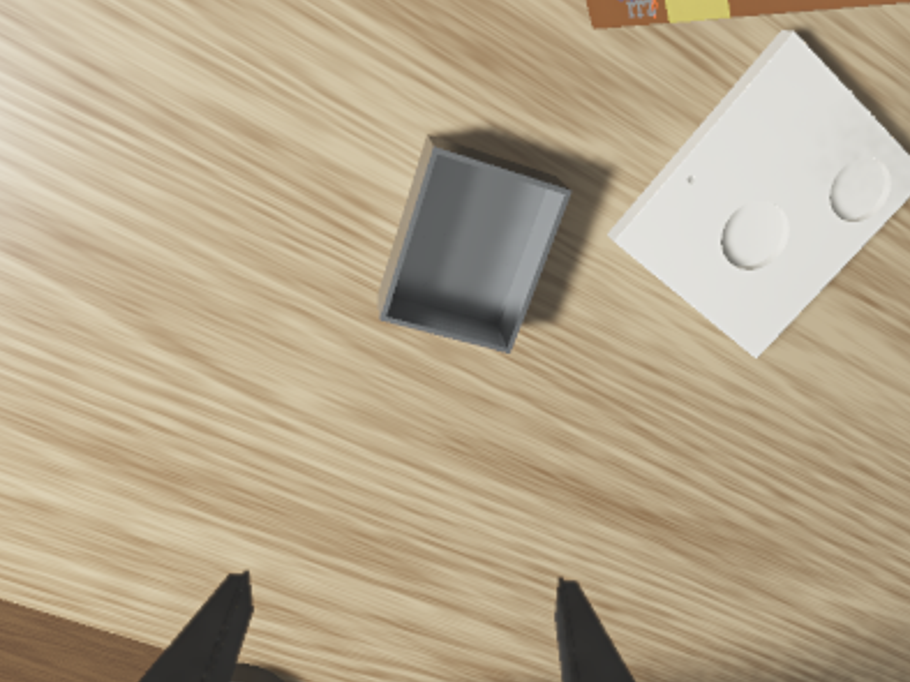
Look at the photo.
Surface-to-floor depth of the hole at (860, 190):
6 millimetres
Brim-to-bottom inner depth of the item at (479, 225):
33 millimetres
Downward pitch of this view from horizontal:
66 deg
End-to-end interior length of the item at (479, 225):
85 millimetres
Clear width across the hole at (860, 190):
35 millimetres
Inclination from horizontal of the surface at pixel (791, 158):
0 deg
